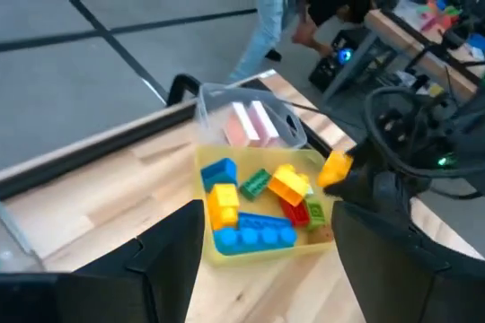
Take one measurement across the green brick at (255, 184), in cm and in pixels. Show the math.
Physical size ≈ 6.3 cm
Endpoints: (244, 196), (267, 172)
Size in pixels = √((267 - 244)² + (196 - 172)²) = 33 px
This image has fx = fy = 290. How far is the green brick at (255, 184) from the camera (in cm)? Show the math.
Distance from the camera = focal length · physical size / size in pixels = 290 · 6.3 / 33 = 55.4 cm
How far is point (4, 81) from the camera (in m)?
1.439
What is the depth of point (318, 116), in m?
0.769
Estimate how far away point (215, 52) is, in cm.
231.7
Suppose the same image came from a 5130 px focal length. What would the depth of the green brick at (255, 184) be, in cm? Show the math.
Distance from the camera = focal length · physical size / size in pixels = 5130 · 6.3 / 33 = 979.4 cm
